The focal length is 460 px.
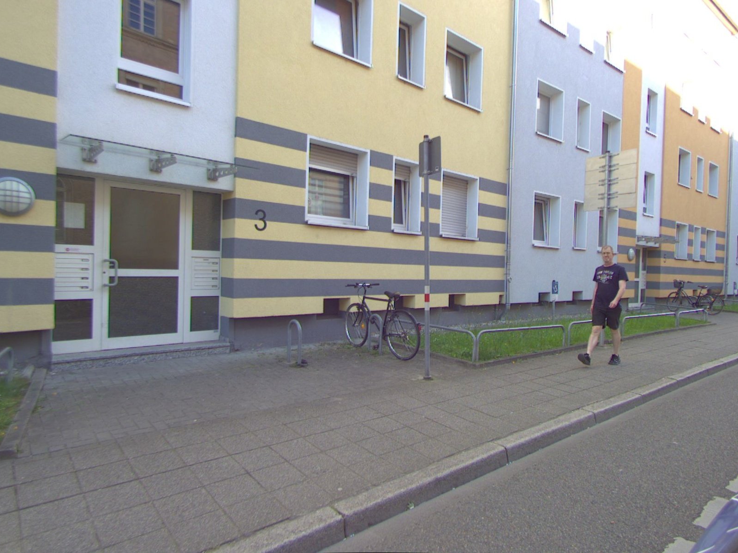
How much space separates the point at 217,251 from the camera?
22.4 feet

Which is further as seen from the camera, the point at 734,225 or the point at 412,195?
the point at 734,225

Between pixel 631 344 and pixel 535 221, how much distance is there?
3.98 m

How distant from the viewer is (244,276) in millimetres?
6663

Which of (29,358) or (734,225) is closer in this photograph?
(29,358)

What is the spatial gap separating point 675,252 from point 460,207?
11.6 m

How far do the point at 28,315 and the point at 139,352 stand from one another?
1238mm

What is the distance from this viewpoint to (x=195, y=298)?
665cm

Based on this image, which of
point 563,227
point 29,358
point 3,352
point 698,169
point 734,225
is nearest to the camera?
point 3,352

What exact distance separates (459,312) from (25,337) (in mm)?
7601

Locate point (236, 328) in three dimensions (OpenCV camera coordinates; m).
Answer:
(-1.93, 0.74, 6.75)

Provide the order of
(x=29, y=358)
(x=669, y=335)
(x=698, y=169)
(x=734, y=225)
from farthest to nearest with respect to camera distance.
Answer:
(x=734, y=225), (x=698, y=169), (x=669, y=335), (x=29, y=358)

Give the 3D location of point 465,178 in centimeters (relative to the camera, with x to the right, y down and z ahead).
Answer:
(217, -214, 1027)

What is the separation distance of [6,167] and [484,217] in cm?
839

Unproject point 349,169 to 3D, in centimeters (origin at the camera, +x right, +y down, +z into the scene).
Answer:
(-34, -183, 816)

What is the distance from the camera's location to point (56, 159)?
5189 millimetres

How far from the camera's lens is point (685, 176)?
17969 mm

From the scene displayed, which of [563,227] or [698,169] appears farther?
[698,169]

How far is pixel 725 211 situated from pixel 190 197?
23.1 m

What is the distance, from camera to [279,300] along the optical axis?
7.06 meters

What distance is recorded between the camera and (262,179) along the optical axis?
6784 mm

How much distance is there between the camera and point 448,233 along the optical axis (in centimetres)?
943

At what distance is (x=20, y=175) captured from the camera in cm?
496
